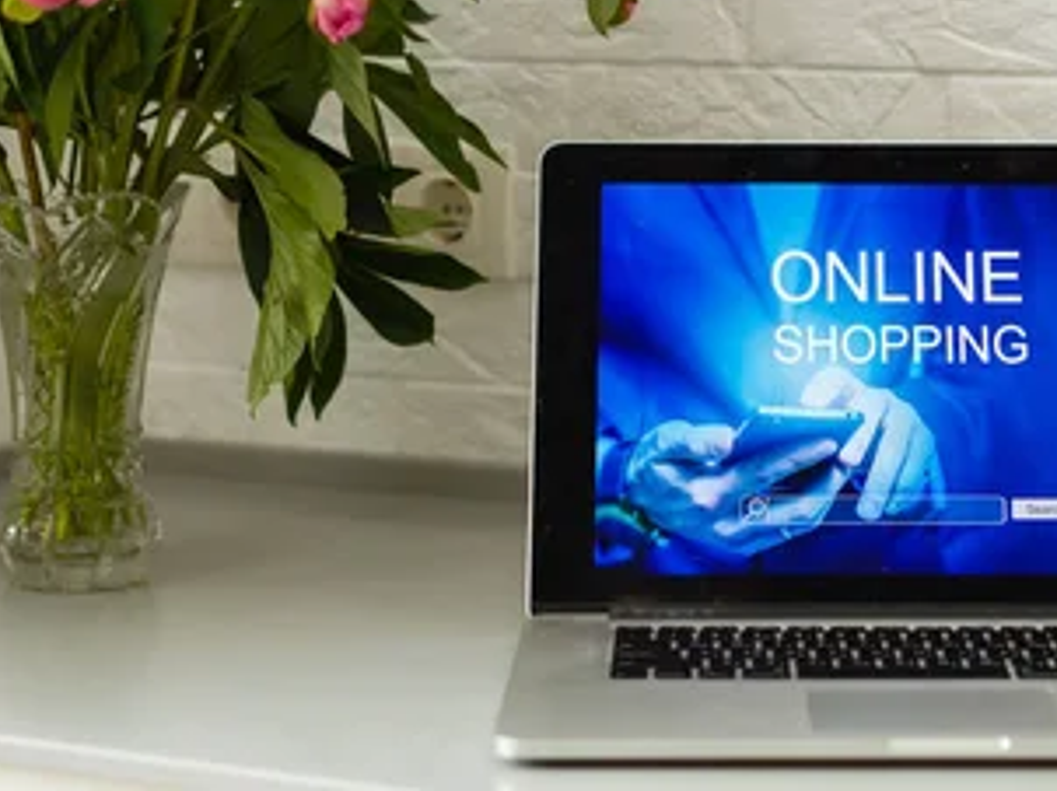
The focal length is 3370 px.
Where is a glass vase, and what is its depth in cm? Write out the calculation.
Pixel: (78, 379)
Edges: (78, 197), (78, 589)
Size in pixels = 589 − 197 = 392 px
Physical size ≈ 19.5 cm
Distance from the camera = focal length × physical size / size in pixels = 3370 × 19.5 / 392 = 167.6 cm
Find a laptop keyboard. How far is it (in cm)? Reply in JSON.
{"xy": [915, 656], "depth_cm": 154.3}
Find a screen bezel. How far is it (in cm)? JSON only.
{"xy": [901, 166], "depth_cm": 166.8}
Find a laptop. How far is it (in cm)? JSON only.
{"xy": [904, 467], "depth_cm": 162.6}
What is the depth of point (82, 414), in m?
1.675
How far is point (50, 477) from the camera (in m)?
1.681
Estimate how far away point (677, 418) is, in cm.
163.2
